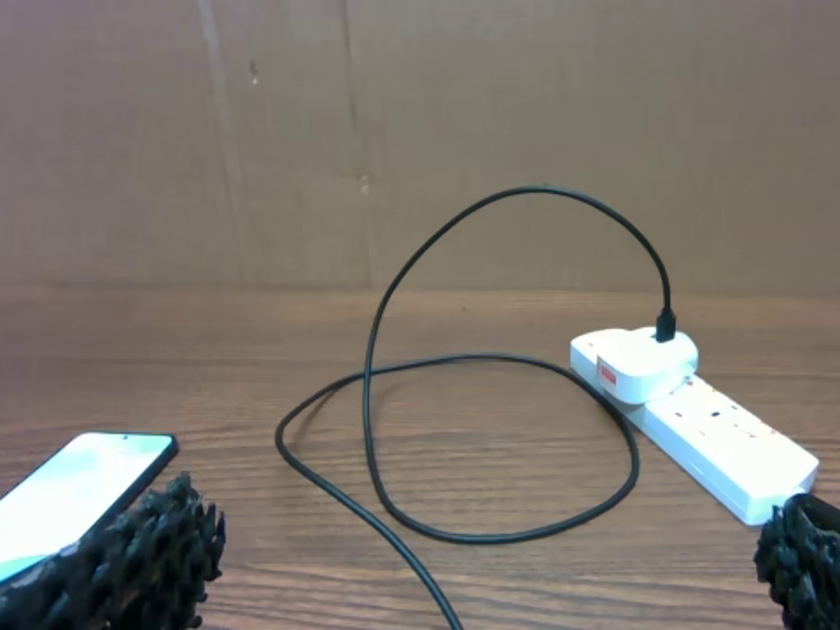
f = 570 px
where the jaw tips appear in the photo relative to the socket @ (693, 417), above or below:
Below.
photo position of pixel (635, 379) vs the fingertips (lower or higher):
Higher.
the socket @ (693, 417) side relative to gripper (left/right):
Right.
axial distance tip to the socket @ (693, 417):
24.5 cm.
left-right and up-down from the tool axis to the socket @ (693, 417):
Right by 12.5 cm / down by 15.0 cm.
